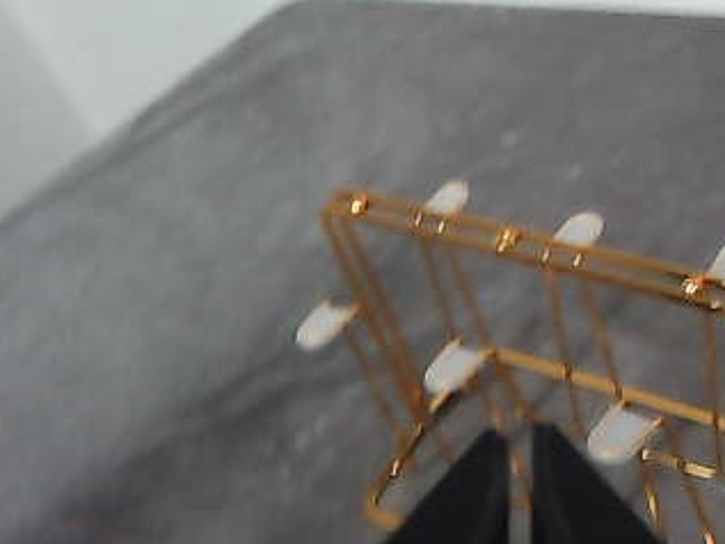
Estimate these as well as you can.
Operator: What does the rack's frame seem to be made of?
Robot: Gold-coloured metal wire
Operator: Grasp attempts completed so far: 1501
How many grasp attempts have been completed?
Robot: 1501 grasp attempts have been completed.
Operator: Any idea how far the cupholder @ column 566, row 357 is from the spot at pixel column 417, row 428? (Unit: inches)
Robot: approximately 3.8in
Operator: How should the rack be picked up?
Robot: Grip a sturdy bar gently
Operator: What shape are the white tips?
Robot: Flat with rounded ends
